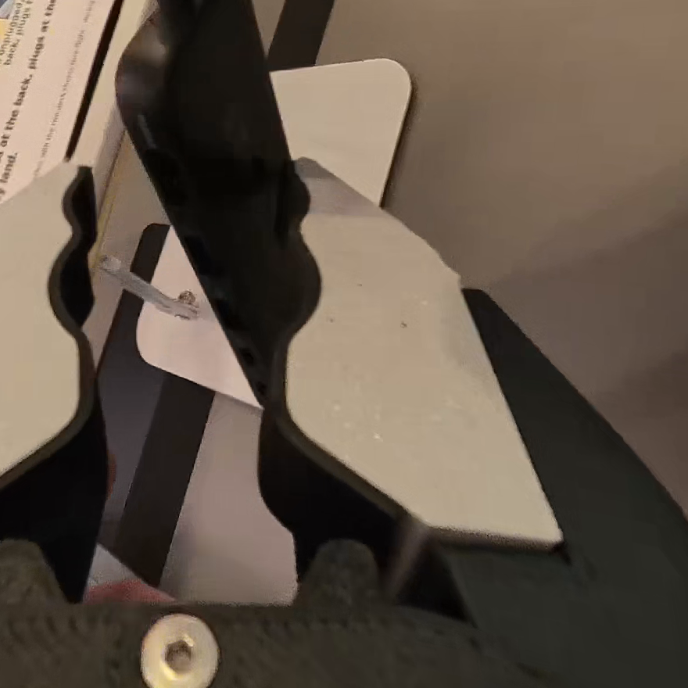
The distance from the camera to the point at (2, 2) is 0.24 m.
The point at (153, 46) has a depth from the camera of 0.09 m.
In the real scene, the point at (25, 675) and the point at (532, 88) are separated by 0.36 m, point to point.
The scene depth at the point at (25, 675) is 0.05 m.
